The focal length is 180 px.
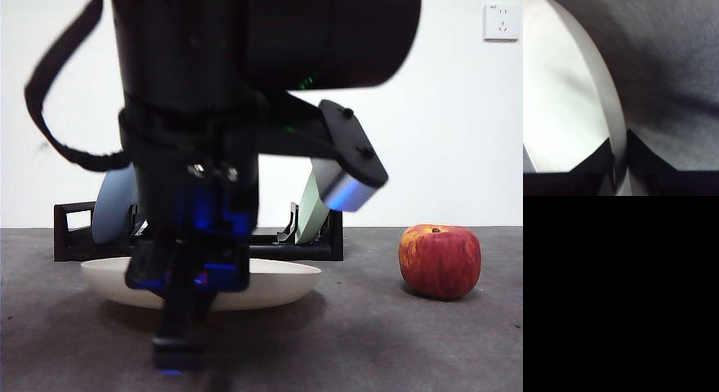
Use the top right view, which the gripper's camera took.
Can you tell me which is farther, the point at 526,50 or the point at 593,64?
the point at 526,50

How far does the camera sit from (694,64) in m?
0.13

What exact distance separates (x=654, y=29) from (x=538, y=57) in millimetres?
116

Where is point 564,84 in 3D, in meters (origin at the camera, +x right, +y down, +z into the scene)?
(-0.053, -0.013, 0.176)

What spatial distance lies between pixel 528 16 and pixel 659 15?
0.11m

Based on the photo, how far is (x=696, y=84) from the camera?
135 mm

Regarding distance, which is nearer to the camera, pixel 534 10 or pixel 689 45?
pixel 689 45

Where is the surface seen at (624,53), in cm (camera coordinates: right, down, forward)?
(0.3, -3.8, 16.1)

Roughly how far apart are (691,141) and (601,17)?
130 millimetres

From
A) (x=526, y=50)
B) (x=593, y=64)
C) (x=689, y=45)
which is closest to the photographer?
(x=593, y=64)

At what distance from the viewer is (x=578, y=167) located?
0.08 m

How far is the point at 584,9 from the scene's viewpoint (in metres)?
0.17

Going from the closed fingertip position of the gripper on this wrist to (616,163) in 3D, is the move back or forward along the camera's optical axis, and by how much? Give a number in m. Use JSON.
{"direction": "back", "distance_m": 0.034}

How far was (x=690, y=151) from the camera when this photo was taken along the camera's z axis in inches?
6.09

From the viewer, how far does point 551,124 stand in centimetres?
21.3

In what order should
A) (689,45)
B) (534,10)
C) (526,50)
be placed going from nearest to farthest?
(689,45) → (534,10) → (526,50)

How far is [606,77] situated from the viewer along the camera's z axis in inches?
3.87

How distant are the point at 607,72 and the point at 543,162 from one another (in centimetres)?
17.6

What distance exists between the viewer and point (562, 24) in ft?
0.32

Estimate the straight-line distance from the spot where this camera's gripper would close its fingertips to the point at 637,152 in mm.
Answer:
38

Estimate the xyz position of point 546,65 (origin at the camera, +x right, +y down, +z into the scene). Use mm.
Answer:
(-73, -31, 183)

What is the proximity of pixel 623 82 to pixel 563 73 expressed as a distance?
2.19 inches

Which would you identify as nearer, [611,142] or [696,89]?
[611,142]

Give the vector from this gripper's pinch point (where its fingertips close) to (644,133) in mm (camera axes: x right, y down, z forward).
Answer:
(21, 7, 43)

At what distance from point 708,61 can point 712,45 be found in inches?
0.42

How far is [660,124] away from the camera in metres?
0.16

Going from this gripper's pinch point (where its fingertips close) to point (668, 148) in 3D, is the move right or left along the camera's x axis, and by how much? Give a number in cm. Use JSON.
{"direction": "right", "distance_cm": 4.1}
